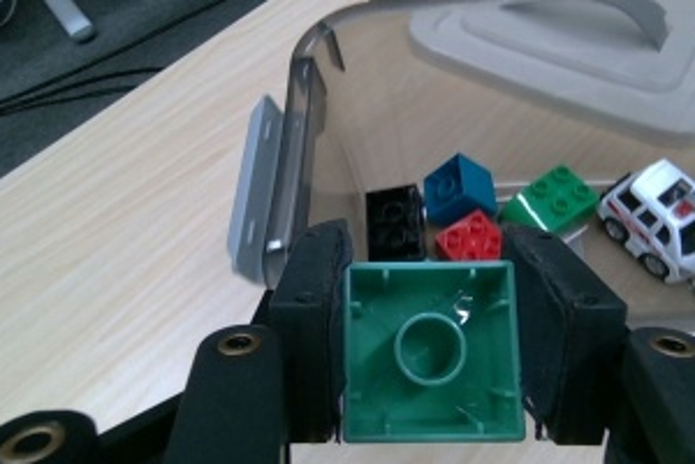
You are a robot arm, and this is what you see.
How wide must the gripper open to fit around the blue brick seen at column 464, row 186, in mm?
It measures about 41 millimeters.
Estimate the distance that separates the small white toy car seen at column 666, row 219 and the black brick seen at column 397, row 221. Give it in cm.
About 14.1 centimeters apart.
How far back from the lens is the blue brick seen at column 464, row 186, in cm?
Looks like 28.8 centimeters.
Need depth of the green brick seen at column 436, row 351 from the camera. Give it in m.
It's 0.093 meters away.
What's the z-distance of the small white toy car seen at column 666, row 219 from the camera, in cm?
25.8 centimeters from the camera.
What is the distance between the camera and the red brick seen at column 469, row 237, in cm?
It's about 28.5 centimeters away.
